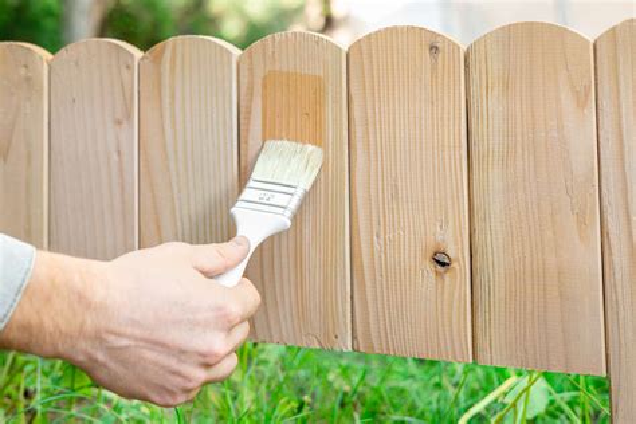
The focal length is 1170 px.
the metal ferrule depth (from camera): 79.2 cm
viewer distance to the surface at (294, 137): 84.1 cm
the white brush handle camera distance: 78.4 cm
